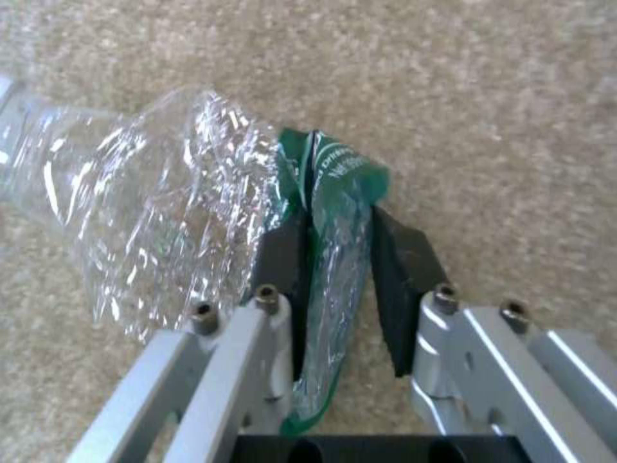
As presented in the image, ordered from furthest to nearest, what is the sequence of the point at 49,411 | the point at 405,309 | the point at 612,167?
the point at 49,411, the point at 612,167, the point at 405,309

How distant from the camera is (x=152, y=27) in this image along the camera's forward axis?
0.451ft

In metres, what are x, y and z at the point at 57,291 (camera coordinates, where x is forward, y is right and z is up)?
(0.143, -0.117, -0.021)

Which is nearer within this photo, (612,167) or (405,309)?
(405,309)

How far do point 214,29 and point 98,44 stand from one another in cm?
5.7

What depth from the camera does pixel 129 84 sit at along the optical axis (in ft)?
0.47

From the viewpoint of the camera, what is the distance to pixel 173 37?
0.14 meters

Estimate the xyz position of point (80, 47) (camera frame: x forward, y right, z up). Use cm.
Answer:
(14.4, -10.7, 6.5)

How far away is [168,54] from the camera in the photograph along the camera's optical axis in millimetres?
140

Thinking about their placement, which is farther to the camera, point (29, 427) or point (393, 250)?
point (29, 427)

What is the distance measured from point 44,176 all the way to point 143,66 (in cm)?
6.1

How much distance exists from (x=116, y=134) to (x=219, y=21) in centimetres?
6.1

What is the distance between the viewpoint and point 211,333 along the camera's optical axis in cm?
8.1

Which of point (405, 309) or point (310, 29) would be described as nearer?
point (405, 309)

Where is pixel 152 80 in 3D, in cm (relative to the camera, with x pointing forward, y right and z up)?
(14.3, -7.2, 5.3)

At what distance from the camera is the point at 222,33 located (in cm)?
13.4

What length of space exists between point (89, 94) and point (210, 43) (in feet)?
0.21

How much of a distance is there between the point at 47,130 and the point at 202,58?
0.08 metres

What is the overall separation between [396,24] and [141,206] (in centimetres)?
12.4

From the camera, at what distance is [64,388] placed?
13.8 cm

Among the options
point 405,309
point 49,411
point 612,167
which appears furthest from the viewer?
point 49,411

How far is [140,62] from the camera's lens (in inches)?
5.53

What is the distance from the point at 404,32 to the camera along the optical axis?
0.13 meters
